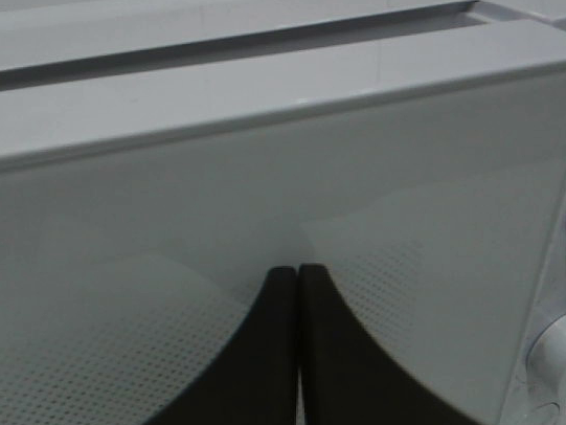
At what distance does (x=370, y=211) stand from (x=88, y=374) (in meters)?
0.074

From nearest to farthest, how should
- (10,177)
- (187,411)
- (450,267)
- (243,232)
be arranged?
(187,411), (10,177), (243,232), (450,267)

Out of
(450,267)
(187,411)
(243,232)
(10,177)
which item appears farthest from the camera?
(450,267)

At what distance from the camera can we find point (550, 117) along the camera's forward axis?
0.125m

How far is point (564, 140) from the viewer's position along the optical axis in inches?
5.15

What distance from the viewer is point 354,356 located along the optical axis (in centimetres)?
8.1

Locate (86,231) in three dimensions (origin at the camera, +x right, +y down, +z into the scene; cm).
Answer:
(-3.8, 0.4, 10.3)

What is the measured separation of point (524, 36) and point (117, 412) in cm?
13.6

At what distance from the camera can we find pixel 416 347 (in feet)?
0.507

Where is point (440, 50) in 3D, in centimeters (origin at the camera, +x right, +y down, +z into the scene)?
(3.8, -3.9, 12.2)

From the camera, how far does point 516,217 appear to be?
0.140 metres

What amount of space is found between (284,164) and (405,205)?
0.035 m

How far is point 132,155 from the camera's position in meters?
0.098

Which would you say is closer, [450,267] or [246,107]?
[246,107]

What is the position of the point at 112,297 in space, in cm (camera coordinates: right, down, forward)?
(-3.6, 1.8, 11.2)

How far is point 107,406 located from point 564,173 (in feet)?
0.427

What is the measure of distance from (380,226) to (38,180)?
0.075m

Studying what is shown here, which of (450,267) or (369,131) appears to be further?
(450,267)

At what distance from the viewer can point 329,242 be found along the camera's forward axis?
124 millimetres

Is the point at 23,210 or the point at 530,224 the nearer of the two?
the point at 23,210

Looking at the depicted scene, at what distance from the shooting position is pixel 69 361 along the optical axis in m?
0.116

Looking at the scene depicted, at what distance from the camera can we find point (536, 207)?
0.462ft

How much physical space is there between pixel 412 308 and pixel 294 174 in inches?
2.34
